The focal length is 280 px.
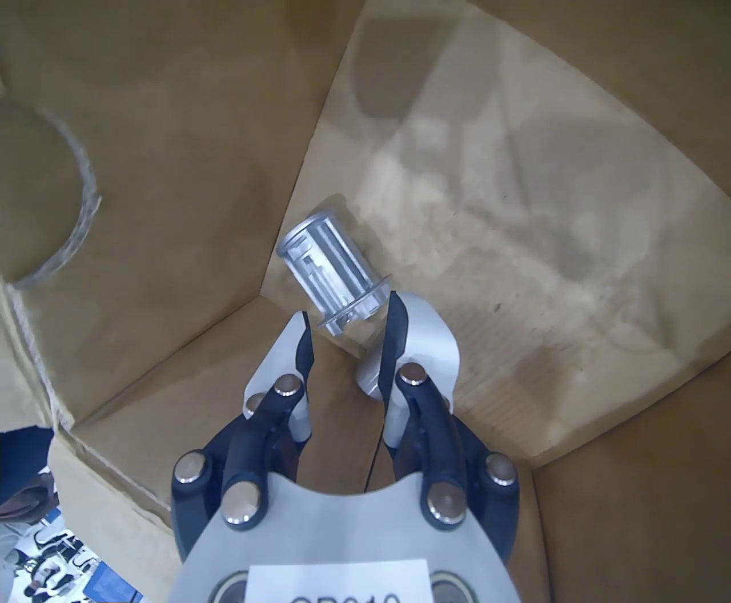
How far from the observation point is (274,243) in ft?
0.691

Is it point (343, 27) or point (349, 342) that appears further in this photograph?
point (349, 342)

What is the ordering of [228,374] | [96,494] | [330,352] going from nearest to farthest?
[96,494]
[228,374]
[330,352]

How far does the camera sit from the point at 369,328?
0.220 m

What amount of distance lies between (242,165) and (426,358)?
0.121 meters

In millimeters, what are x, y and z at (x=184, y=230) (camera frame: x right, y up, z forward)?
(-77, 32, 119)

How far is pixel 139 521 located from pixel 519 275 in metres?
0.234

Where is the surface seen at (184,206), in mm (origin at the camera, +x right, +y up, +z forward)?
(-73, 40, 112)

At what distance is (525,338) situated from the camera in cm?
18.5

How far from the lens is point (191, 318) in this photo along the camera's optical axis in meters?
0.166

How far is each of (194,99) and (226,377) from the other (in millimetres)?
148

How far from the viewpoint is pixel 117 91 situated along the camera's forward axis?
6.5cm

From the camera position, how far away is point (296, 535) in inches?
2.13

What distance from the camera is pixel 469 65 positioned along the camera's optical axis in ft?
0.424

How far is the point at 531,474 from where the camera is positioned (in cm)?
23.3

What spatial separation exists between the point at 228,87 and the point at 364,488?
8.32 inches

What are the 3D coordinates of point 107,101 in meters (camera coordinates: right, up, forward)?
(-0.065, 0.052, 0.064)

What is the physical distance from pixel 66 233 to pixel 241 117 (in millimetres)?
76

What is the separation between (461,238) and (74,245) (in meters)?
0.175

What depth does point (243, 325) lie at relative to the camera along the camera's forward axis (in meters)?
0.209

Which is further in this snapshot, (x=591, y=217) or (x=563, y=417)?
(x=563, y=417)

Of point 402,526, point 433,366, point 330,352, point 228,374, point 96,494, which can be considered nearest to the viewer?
point 402,526

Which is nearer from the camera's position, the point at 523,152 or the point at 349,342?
the point at 523,152
